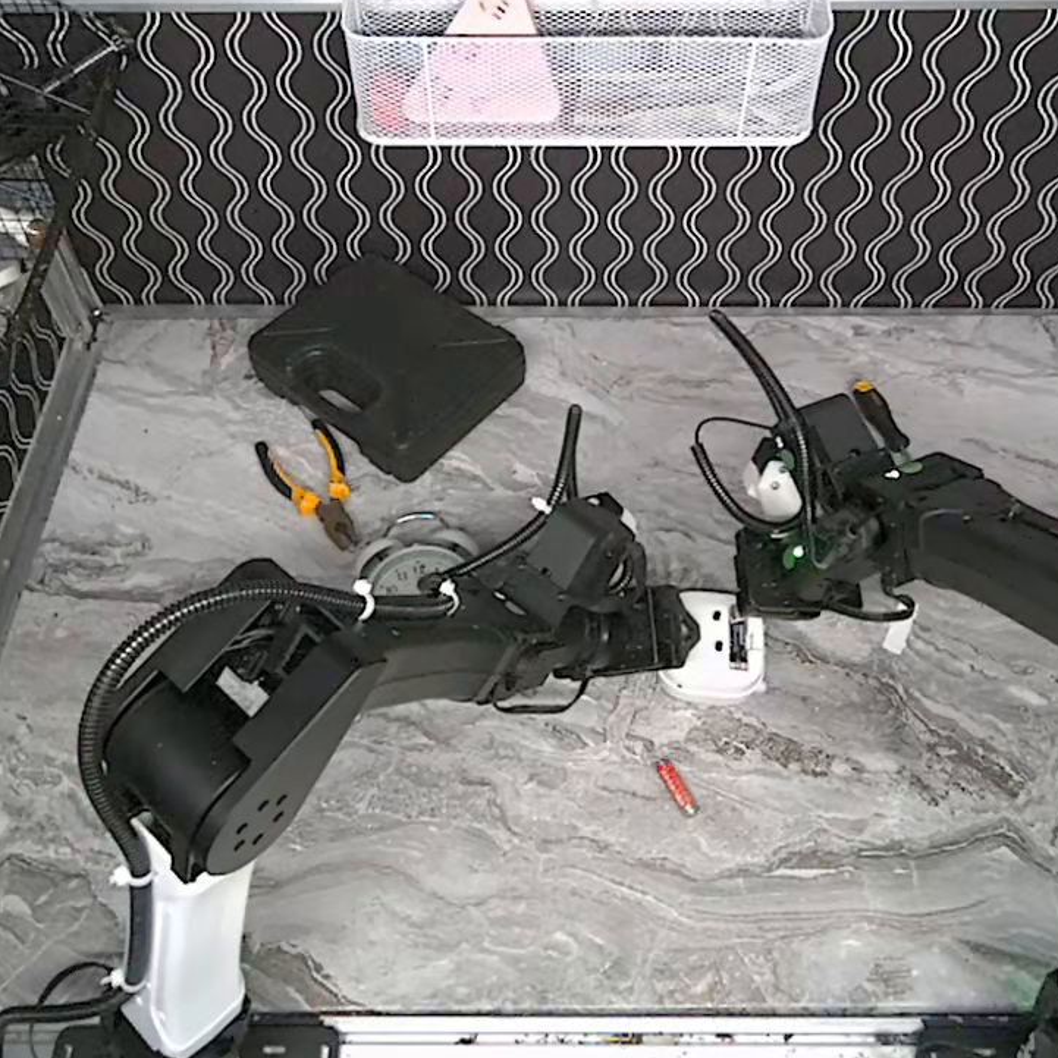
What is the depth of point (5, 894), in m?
0.85
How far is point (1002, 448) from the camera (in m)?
1.12
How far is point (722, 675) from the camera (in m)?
0.92
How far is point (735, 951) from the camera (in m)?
0.82
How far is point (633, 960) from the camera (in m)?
0.81
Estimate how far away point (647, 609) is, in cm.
85.6
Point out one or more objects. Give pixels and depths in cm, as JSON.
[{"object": "yellow handled pliers", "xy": [332, 511], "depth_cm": 105.5}]
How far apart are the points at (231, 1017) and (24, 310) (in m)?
0.48
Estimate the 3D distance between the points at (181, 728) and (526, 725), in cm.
46.0
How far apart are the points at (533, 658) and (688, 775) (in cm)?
25.9
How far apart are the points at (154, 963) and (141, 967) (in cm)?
0.7
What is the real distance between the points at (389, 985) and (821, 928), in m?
0.33
